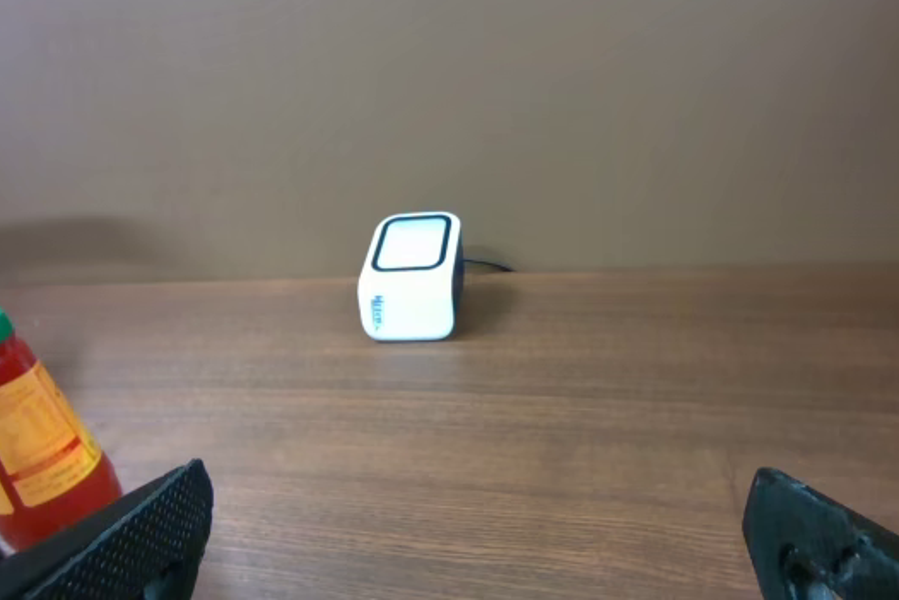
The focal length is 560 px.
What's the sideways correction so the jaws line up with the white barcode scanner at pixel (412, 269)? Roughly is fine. left: 6 centimeters
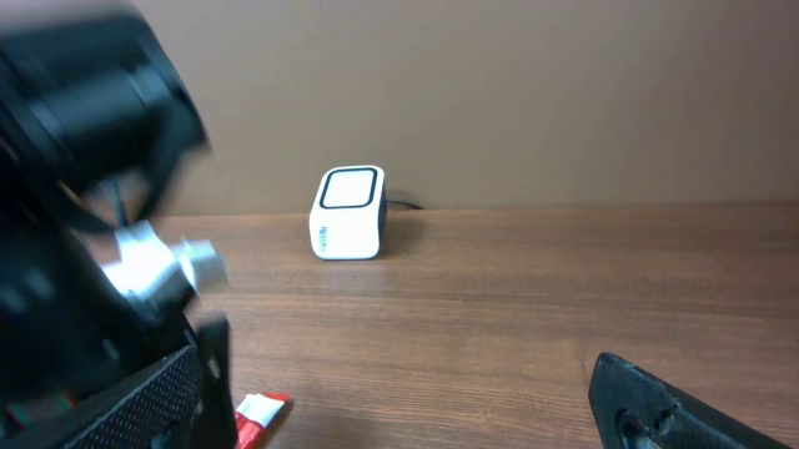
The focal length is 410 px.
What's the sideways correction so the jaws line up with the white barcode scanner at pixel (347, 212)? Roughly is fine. left: 6 centimeters
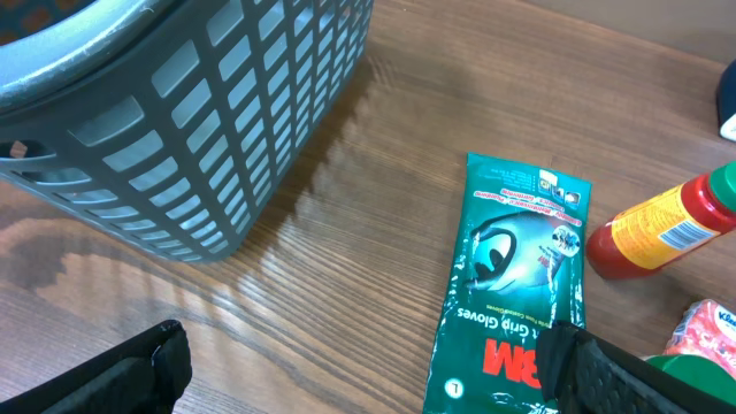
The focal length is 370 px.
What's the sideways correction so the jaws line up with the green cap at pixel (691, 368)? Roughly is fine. right: 23 centimeters
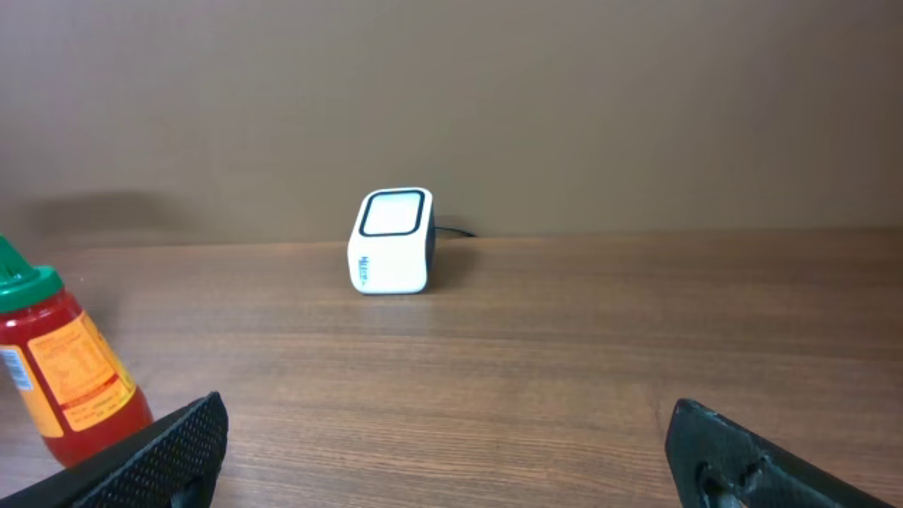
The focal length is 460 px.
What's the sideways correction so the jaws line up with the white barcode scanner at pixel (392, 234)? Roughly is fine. left: 6 centimeters
